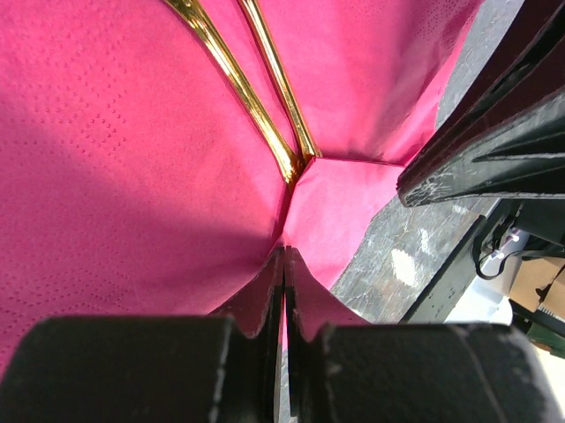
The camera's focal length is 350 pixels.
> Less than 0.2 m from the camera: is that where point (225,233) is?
Yes
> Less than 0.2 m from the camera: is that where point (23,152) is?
Yes
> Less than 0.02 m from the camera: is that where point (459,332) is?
No
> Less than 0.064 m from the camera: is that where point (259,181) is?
No
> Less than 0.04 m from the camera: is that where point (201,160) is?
No
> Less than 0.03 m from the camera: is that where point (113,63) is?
No
